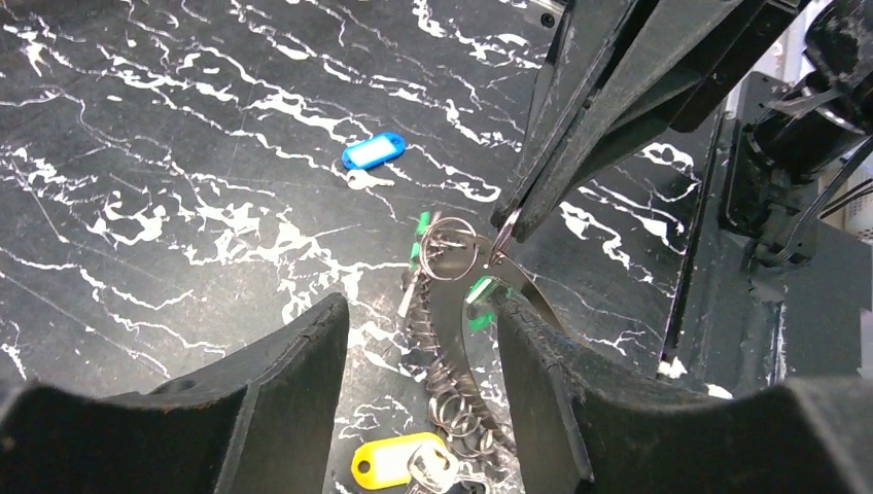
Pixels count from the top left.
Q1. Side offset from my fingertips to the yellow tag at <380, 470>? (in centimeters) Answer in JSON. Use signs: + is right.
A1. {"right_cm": -2.1}

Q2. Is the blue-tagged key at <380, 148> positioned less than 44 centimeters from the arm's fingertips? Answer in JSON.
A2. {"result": true}

